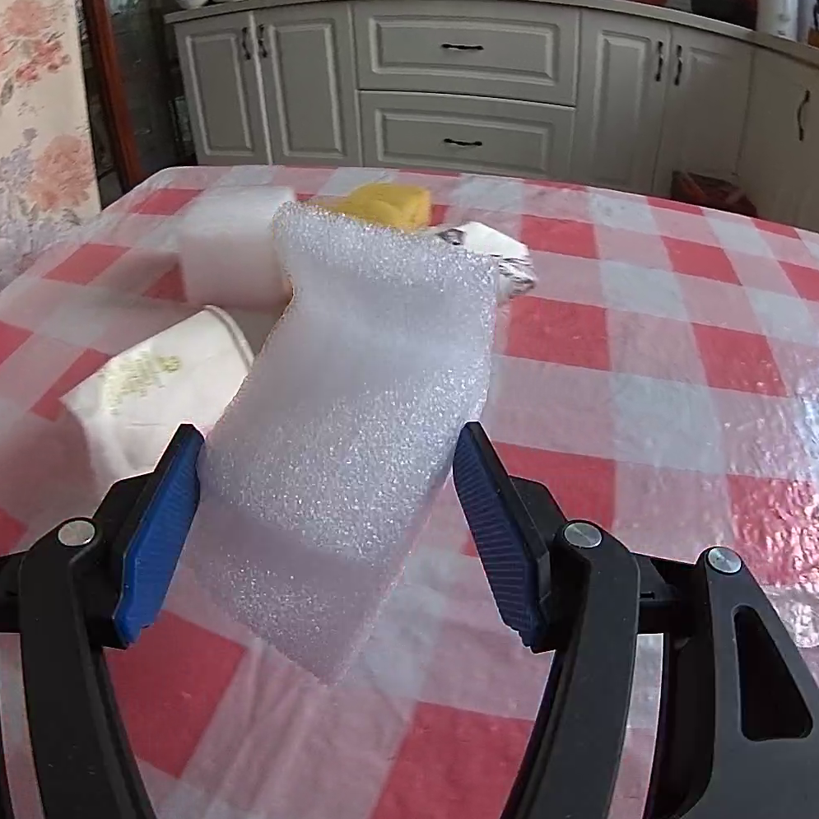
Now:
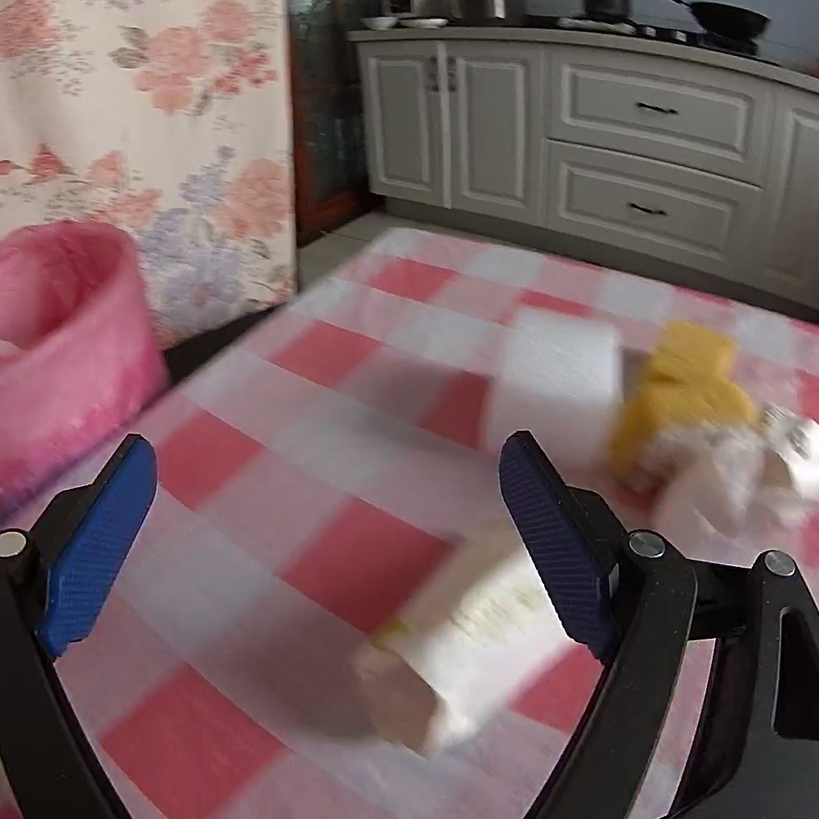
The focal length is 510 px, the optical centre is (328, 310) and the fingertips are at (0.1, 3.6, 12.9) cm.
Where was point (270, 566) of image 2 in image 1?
[24, 406]
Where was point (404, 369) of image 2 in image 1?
[142, 261]
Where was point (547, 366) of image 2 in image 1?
[215, 221]
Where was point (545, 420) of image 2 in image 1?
[218, 261]
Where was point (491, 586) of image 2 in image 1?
[130, 352]
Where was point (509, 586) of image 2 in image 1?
[145, 352]
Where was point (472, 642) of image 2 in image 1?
[107, 391]
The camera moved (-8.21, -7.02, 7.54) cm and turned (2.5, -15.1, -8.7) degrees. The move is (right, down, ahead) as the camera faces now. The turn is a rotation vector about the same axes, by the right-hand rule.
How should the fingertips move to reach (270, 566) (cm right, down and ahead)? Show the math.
Same point in image 1: (24, 406)
Lens distortion: too large to triangulate
Depth by eye ~ 20.5 cm
Right of the camera ~ -2.6 cm
Down from the camera ~ 11.4 cm
Offset = (right, down, depth) - fingertips = (-2.6, 11.4, 20.5) - (0.1, 3.6, 12.9) = (-2.7, 7.8, 7.6) cm
Would the fingertips close on that exact spot? no
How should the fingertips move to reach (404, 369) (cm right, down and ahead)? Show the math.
Same point in image 1: (142, 261)
Lens distortion: too large to triangulate
Depth by eye ~ 31.3 cm
Right of the camera = (x - centre x) * depth / focal length = (404 - 328) * 31.3 / 510 = 4.7 cm
Down from the camera = (y - centre y) * depth / focal length = (369 - 310) * 31.3 / 510 = 3.6 cm
Offset = (right, down, depth) - fingertips = (4.7, 3.6, 31.3) - (0.1, 3.6, 12.9) = (4.6, 0.0, 18.4) cm
Would the fingertips close on that exact spot? no
